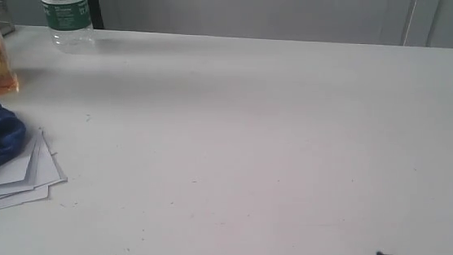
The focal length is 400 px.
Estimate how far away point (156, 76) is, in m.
0.558
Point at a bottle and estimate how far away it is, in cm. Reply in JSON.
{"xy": [69, 20], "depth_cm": 57.5}
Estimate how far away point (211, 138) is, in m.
0.425
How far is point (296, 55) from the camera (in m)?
0.643
